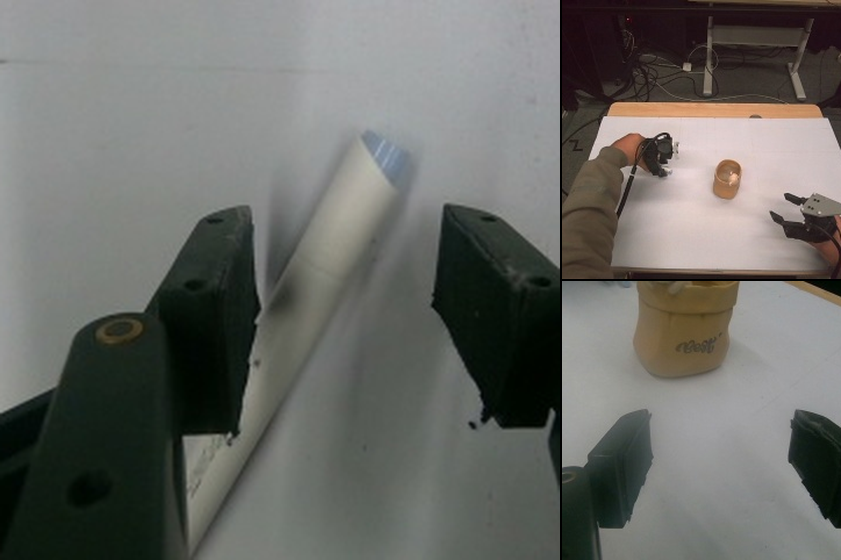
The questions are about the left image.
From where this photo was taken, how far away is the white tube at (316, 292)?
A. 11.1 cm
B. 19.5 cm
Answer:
A. 11.1 cm
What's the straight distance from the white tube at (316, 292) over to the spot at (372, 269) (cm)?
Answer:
1.4 cm
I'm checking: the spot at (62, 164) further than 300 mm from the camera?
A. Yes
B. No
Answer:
B. No
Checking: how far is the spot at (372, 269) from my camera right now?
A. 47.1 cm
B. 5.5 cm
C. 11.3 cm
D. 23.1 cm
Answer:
C. 11.3 cm
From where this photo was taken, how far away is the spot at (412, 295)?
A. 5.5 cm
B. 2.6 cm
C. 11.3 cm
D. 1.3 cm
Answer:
C. 11.3 cm
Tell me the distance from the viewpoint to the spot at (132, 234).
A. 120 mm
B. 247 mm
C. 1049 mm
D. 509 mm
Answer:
A. 120 mm
